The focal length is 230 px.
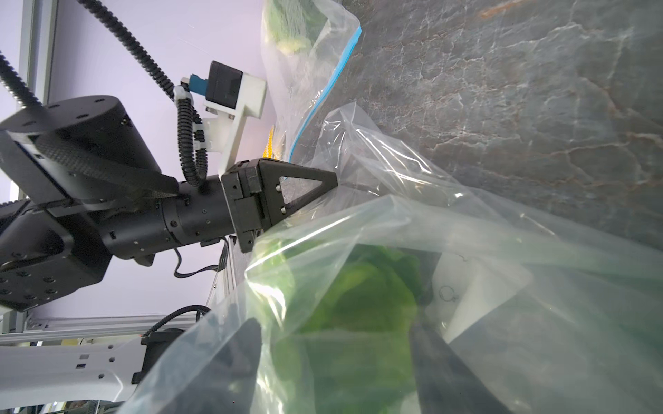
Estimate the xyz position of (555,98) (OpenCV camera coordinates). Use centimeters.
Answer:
(12.0, -5.1, 12.5)

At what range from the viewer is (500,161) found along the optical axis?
0.140 m

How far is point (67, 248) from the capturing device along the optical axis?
6.31 inches

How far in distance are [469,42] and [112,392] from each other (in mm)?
548

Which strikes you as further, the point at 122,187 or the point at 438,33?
the point at 438,33

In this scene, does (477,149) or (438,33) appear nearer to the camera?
(477,149)

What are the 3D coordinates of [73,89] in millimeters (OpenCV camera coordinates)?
(-456, -182, 406)

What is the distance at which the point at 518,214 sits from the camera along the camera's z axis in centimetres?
12.7

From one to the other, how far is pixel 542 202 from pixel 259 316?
0.557ft

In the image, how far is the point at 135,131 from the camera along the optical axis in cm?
17.2

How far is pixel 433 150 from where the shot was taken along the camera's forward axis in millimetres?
180

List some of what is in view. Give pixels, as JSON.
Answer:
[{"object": "zip-top bag", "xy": [394, 171]}]

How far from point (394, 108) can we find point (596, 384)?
0.683ft

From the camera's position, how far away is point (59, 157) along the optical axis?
13.4cm

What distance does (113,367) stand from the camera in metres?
0.320

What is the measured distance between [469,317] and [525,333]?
27 mm

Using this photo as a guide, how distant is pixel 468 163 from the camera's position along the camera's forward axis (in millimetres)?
156

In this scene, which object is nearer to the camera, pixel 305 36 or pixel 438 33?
pixel 438 33
